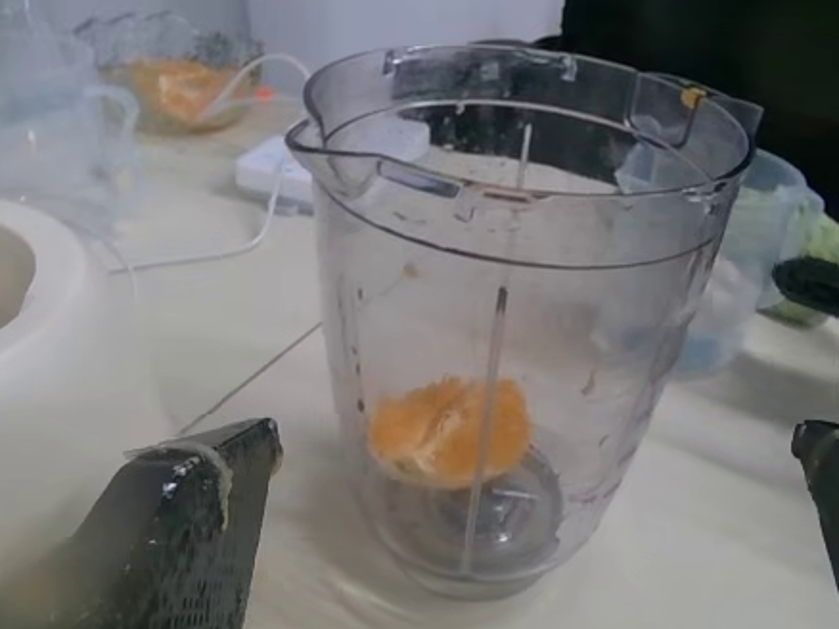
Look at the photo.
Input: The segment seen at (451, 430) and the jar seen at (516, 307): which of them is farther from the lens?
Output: The segment.
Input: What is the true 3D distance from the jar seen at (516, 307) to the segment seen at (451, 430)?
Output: About 5.0cm, straight-line.
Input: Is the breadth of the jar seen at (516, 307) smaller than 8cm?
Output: no
